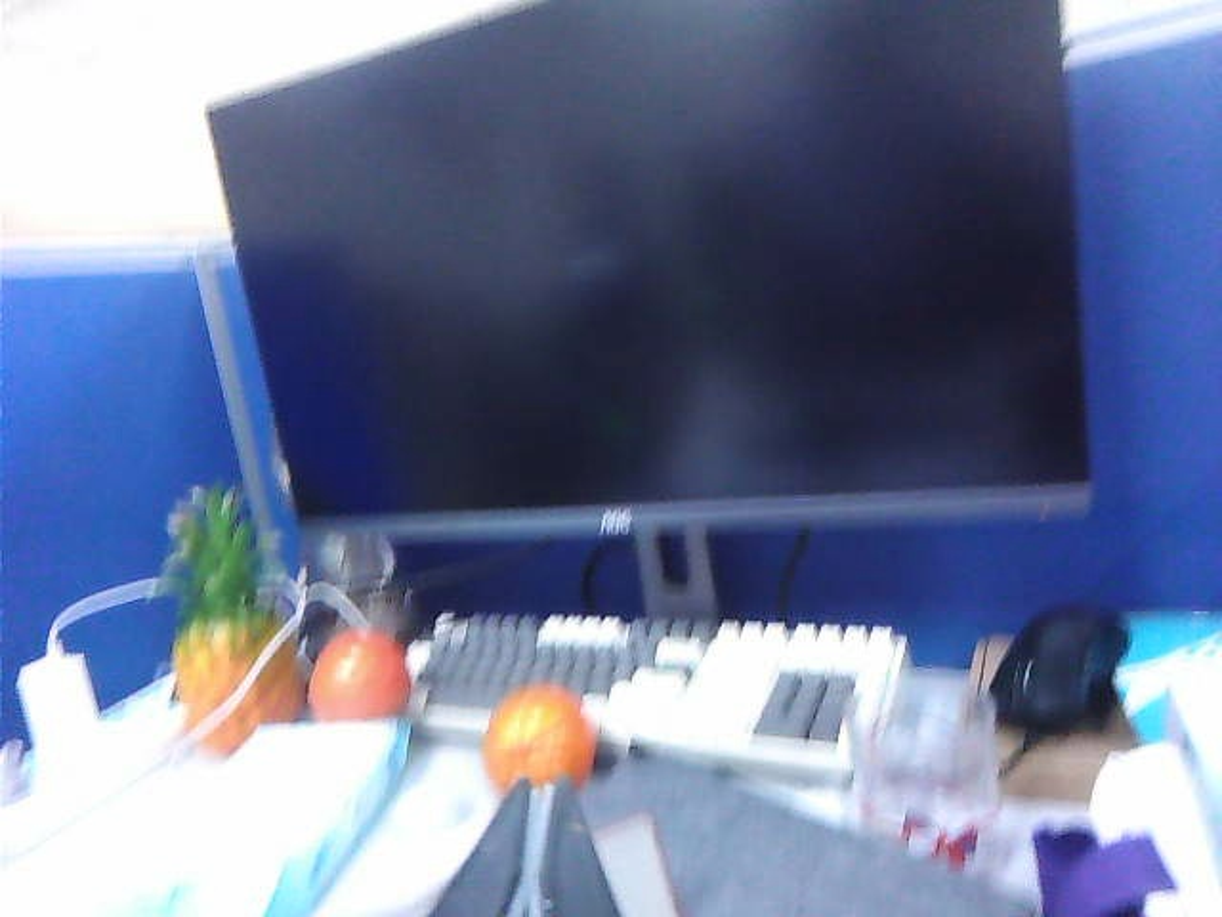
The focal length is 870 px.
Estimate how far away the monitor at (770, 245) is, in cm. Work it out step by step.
Physical size: about 60.9 cm
Opposite edges: (241, 272), (1074, 230)
Apparent size = sqrt((1074 - 241)^2 + (272 - 230)^2) = 834 px
Depth = focal length * physical size / apparent size = 870 * 60.9 / 834 = 63.5 cm
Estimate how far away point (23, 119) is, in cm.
145.4
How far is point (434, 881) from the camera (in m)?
0.53
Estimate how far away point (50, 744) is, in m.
0.73
